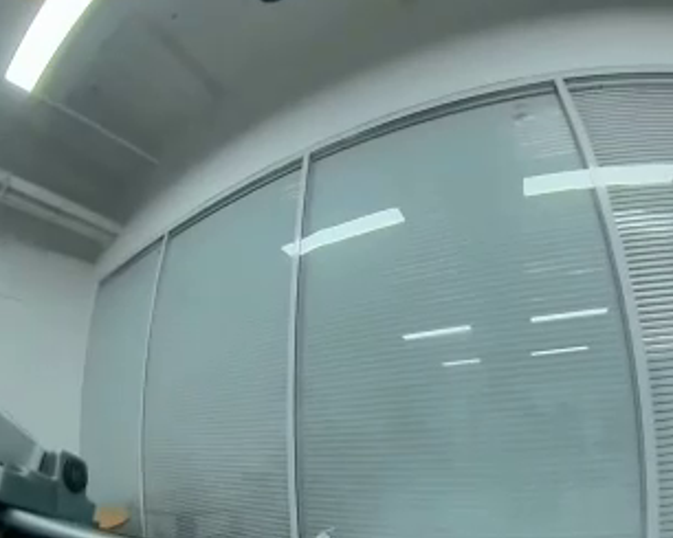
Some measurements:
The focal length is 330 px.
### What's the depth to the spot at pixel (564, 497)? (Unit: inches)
Estimated at 22.6 inches.

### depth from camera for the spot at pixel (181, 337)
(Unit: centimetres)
174.0 centimetres from the camera.

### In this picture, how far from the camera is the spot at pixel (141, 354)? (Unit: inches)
The depth is 76.3 inches.

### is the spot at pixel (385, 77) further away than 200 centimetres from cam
No

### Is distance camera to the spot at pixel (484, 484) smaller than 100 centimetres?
Yes

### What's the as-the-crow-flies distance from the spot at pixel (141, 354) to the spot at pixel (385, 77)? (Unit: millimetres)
It comes to 2016 millimetres.

